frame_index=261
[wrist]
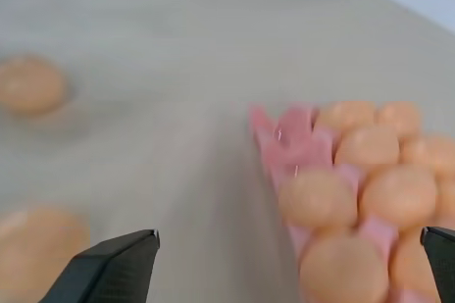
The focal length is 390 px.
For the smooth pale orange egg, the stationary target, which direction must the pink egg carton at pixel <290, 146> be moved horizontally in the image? right
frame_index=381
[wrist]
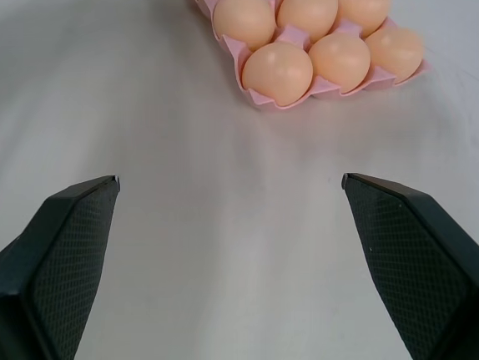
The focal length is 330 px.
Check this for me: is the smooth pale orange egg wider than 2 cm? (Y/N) Y
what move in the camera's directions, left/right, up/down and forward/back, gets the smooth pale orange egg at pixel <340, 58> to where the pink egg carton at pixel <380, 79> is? right 3.1 cm, then down 0.9 cm, then forward 1.4 cm
